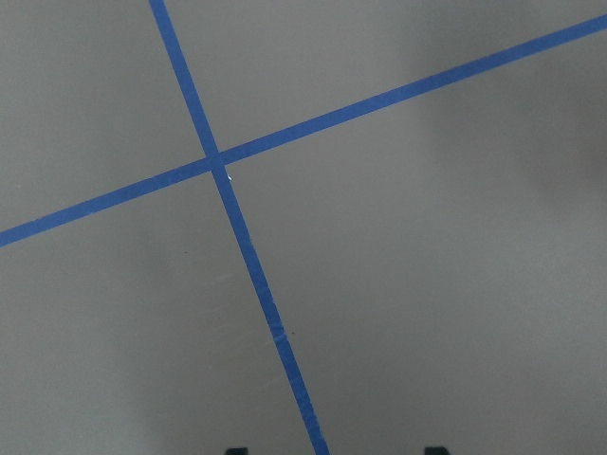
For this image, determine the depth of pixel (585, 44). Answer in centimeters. 32.5 centimeters
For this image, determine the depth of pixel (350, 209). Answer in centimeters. 32.6 centimeters
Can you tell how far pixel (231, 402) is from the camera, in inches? 13.0 inches
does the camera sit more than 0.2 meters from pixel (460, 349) Yes
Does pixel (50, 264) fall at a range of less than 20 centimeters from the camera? No
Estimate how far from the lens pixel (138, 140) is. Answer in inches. 12.7 inches
